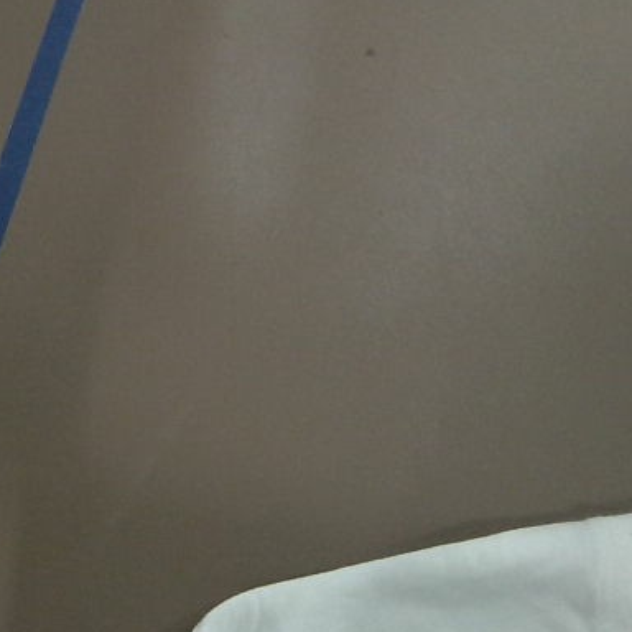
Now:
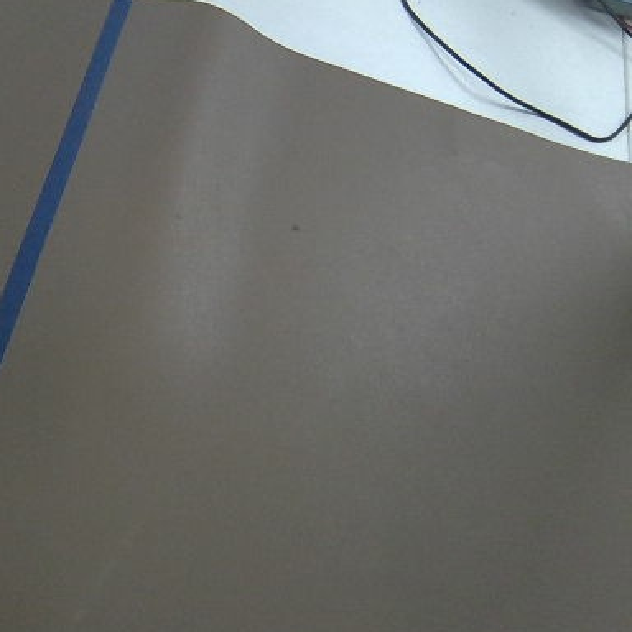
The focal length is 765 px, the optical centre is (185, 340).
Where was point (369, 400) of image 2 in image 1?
[461, 263]
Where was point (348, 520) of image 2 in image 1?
[435, 406]
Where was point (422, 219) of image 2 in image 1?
[525, 41]
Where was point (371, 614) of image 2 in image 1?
[462, 516]
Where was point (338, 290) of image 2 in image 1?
[422, 128]
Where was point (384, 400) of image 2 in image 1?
[479, 263]
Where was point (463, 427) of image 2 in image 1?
[574, 294]
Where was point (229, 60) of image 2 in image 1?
out of view
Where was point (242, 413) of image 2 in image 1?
[306, 279]
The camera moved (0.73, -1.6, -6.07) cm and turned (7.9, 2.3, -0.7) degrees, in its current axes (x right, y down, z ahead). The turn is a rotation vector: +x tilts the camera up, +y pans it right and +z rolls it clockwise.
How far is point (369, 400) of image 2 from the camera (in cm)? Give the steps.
Match in image 1: (461, 263)
Lens distortion: small
Corrected for the turn = (461, 263) rotated by (-7.9, -2.3, 0.7) degrees = (426, 372)
Shift in x = 426 - 369 = 57 px
Pixels from centre = 426 - 185 = 241 px
Depth = (focal length · move right - pixels from centre · move ahead) / shift = (765 · 0.73 - 241 · (-6.07)) / 57 = (558.45 - (-1462.87)) / 57 = 2021.32 / 57 = 35.5 cm
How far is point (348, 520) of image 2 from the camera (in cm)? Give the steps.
Match in image 1: (435, 406)
Lens distortion: small
Corrected for the turn = (435, 406) rotated by (-7.9, -2.3, 0.7) degrees = (405, 516)
Shift in x = 405 - 348 = 57 px
Pixels from centre = 405 - 185 = 220 px
Depth = (focal length · move right - pixels from centre · move ahead) / shift = (765 · 0.73 - 220 · (-6.07)) / 57 = (558.45 - (-1335.4)) / 57 = 1893.85 / 57 = 33.2 cm
